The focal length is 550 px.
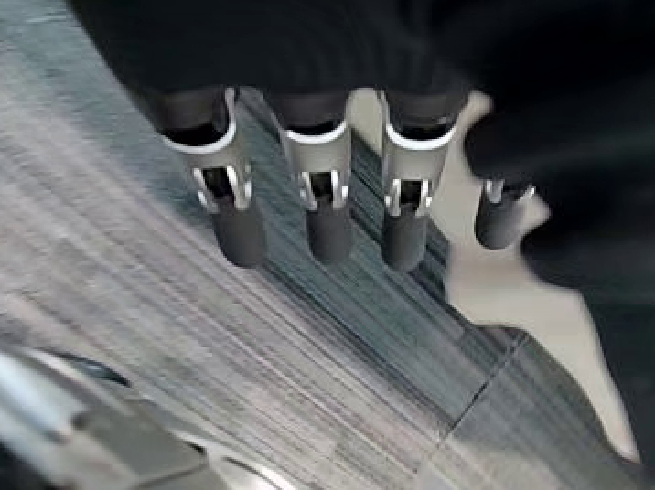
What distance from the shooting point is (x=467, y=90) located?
0.095 meters

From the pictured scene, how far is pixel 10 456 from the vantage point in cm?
15.4

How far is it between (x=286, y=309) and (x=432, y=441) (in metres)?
0.239

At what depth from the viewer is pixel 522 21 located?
0.197 ft

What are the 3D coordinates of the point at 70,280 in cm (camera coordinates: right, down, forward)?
(-20.8, 3.1, 46.4)

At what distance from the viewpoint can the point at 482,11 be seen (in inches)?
2.46

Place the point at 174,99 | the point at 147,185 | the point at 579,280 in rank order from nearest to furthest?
the point at 579,280 → the point at 174,99 → the point at 147,185

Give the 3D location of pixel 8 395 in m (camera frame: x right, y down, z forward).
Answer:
(-0.088, 0.042, 0.153)

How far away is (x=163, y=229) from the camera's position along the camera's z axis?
48.9 centimetres

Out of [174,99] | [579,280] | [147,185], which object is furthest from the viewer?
[147,185]

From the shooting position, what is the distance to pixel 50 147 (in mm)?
460

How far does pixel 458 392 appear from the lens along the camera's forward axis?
2.013ft

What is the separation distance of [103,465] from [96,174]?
340 millimetres

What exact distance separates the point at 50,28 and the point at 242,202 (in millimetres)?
381

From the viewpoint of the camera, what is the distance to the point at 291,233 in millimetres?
530

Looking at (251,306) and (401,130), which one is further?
(251,306)

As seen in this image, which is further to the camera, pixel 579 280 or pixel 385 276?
pixel 385 276

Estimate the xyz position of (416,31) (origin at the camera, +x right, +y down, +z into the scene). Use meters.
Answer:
(0.011, -0.026, 0.072)

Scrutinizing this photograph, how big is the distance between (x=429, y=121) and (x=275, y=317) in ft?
1.396

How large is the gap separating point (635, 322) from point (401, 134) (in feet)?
0.267

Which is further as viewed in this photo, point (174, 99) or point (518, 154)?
point (174, 99)

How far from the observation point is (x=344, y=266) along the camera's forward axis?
21.79 inches

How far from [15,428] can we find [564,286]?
0.149 meters
